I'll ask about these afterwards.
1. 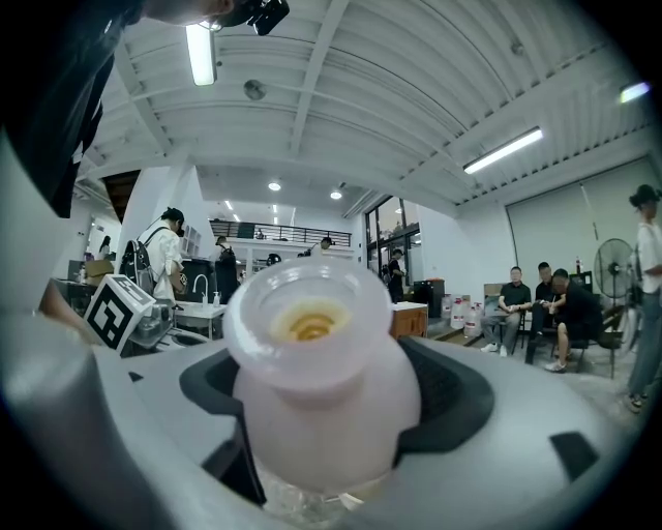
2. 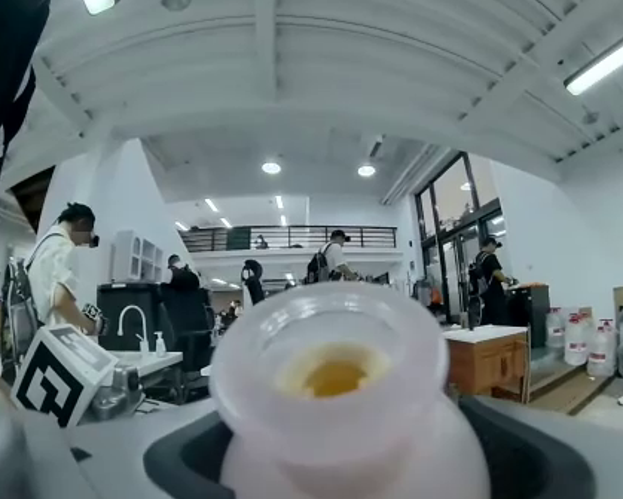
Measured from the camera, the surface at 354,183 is 7.80 m away.
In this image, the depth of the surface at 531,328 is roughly 1.85 m.
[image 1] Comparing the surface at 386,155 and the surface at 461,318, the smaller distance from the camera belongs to the surface at 386,155.
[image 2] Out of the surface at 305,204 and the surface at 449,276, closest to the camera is the surface at 449,276.
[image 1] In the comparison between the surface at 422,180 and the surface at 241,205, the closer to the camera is the surface at 422,180.
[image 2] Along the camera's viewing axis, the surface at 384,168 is 7.25 m out.
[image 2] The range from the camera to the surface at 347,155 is 6.94 m.
